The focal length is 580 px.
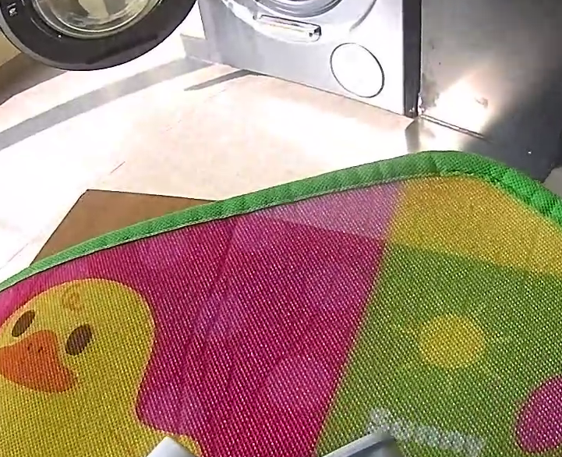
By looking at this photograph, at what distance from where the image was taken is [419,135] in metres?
1.201

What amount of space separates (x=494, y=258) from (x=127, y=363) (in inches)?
6.14

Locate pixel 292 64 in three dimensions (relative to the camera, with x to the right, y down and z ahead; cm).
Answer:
(2.1, -39.3, 134.7)

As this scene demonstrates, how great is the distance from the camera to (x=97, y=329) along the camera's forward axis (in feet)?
0.773

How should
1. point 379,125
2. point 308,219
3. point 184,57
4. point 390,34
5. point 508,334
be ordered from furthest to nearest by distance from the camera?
point 184,57, point 379,125, point 390,34, point 308,219, point 508,334

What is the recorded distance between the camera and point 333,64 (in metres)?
1.268

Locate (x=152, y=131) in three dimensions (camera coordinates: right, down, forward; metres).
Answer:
(-0.313, -0.244, 1.390)

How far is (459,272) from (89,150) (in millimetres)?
1300

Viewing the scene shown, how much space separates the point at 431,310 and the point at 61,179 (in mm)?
1251

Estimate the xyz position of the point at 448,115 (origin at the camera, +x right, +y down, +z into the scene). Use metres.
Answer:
(0.345, -0.250, 1.184)

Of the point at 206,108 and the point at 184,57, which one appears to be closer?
the point at 206,108

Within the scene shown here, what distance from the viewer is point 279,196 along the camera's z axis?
0.889ft

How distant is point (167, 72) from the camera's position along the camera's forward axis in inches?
63.34

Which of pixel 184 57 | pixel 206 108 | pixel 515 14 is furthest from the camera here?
pixel 184 57

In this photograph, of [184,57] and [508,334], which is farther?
[184,57]

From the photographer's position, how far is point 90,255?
0.889ft

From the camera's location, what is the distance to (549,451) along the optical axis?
16.9 cm

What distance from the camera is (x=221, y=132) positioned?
1.326m

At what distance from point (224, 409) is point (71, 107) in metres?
1.554

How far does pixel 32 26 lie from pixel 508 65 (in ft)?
3.359

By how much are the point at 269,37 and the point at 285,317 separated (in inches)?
47.94

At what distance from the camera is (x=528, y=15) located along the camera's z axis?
0.914m

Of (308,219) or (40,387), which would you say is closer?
(40,387)
